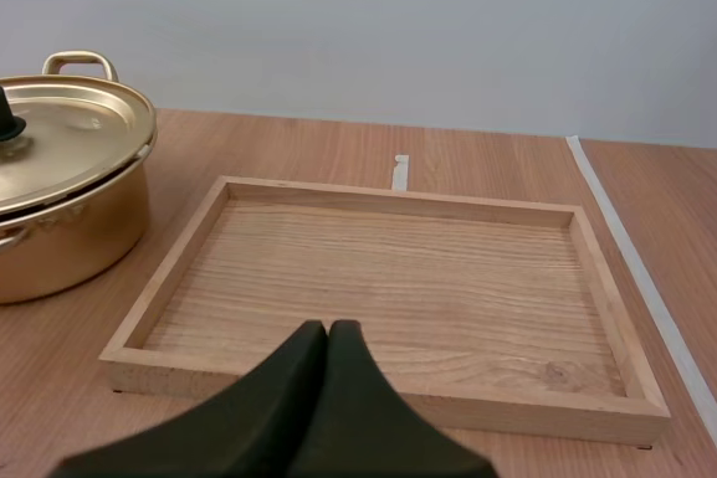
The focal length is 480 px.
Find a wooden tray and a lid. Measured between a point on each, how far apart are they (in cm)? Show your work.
Wooden tray: pixel (487, 306), depth ≈ 27.7 cm
Lid: pixel (60, 132), depth ≈ 28.7 cm
Difference across the image ≈ 27.5 cm
Depth difference = 28.7 - 27.7 = 1.0 cm
Distance = sqrt(difference across the image^2 + depth difference^2) = sqrt(27.5^2 + 1.0^2) = 27.5 cm
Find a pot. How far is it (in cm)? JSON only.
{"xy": [65, 181], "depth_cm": 24.5}
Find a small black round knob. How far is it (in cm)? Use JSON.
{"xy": [1, 126], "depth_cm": 26.8}
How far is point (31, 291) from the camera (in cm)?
26.7
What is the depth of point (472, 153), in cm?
43.4
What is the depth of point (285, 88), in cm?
45.8
